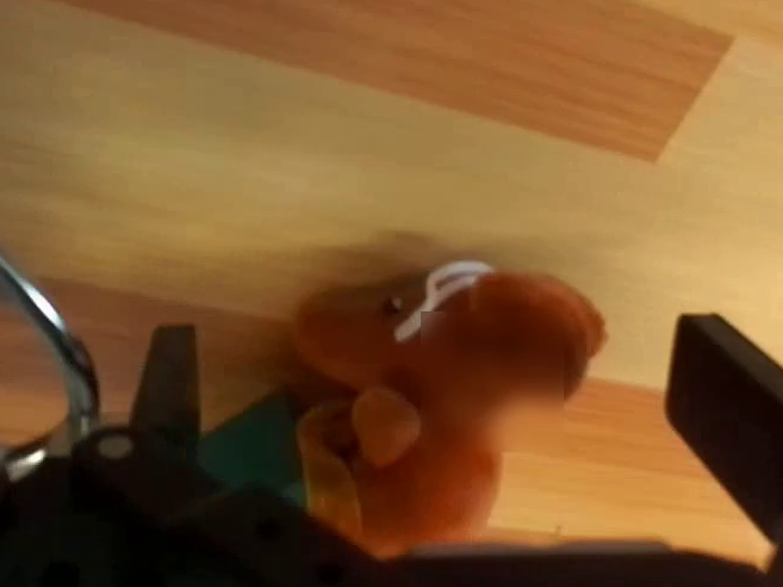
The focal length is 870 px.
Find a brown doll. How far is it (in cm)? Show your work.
Pixel: (461, 340)
Opposite edges: (298, 437), (584, 372)
Size in pixels = sqrt((584 - 298)^2 + (437 - 372)^2) = 293 px
Real size: about 6.1 cm
Distance from the camera = focal length * real size / size in pixels = 870 * 6.1 / 293 = 18.1 cm
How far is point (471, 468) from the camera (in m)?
0.176
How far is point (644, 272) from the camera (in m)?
0.204
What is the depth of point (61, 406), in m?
0.205
